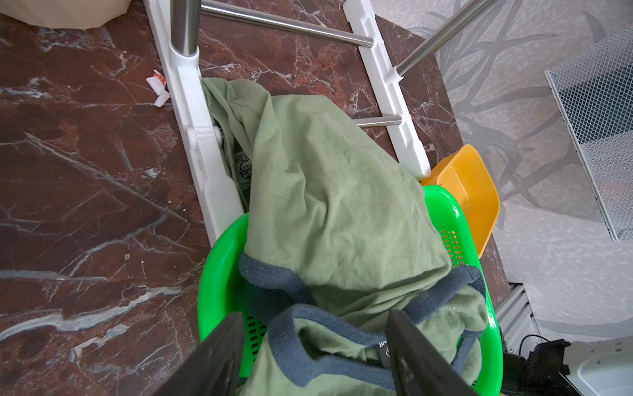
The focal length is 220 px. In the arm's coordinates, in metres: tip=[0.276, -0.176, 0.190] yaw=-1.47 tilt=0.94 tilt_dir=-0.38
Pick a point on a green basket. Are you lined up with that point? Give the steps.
Green basket: at (221, 274)
Where the gripper would land if lowered straight down: (226, 295)
Offset right in the picture ≈ -0.026 m
Offset up in the picture ≈ 0.019 m
Picture right, in the arm's axes = (cos(yaw), sin(yaw)) = (cos(-1.47), sin(-1.47)) = (0.101, -0.995)
Picture up, in the arm's axes = (-sin(yaw), cos(yaw)) = (0.995, 0.101)
Move = offset right × picture right + offset up × picture up = -0.026 × (0.101, -0.995) + 0.019 × (0.995, 0.101) = (0.016, 0.028) m
New position = tip + move = (0.276, -0.176) + (0.016, 0.028) = (0.292, -0.148) m
Distance to move = √(0.016² + 0.028²) = 0.032 m
Lined up (within 0.02 m)? 0.032 ≥ 0.02, so no
